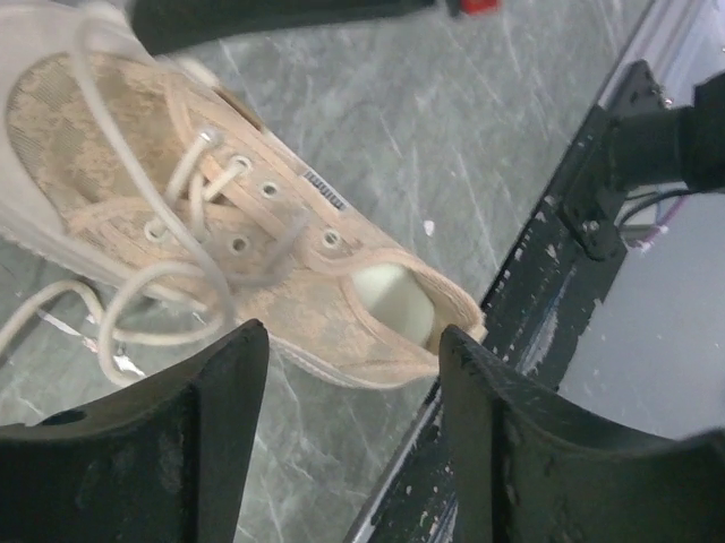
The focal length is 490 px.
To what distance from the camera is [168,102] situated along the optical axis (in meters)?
0.188

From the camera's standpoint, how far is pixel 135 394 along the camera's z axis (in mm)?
91

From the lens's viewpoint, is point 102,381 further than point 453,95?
No

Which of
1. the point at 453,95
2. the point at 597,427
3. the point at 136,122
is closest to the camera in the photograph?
the point at 597,427

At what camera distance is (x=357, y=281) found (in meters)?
0.226

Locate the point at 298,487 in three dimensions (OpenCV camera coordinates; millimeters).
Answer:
(-36, 123, 278)

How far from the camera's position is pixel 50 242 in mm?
174

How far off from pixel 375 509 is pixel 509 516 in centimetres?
25.9

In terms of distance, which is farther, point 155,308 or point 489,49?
point 489,49

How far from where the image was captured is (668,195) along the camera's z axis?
0.409 metres

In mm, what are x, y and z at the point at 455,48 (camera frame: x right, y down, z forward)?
(65, -154, 335)

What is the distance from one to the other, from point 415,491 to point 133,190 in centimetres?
25.6

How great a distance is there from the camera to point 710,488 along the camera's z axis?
0.119 feet

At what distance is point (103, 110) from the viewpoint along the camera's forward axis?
177mm

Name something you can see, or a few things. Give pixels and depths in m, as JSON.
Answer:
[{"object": "shoe", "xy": [233, 215], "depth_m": 0.197}]

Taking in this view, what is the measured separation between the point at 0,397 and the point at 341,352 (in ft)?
0.461

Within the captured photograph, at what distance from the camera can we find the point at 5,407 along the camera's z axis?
20.1cm

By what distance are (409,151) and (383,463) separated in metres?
0.201
